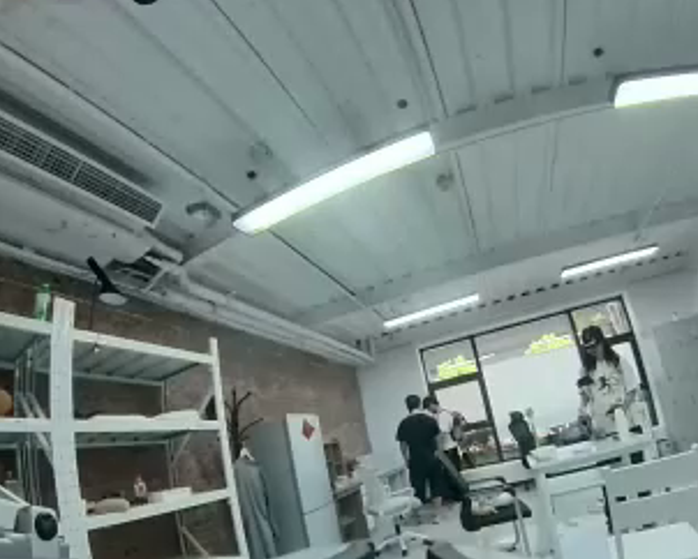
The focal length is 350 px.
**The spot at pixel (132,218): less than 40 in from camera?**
No.

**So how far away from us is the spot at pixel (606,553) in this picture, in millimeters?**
About 1419 mm.

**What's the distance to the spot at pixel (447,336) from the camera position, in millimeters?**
Roughly 4739 mm.

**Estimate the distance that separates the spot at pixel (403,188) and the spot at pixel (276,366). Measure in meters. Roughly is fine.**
The distance is about 2.39 m.

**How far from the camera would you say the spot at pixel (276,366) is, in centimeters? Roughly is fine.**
It's 388 cm away.

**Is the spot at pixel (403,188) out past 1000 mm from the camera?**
Yes.

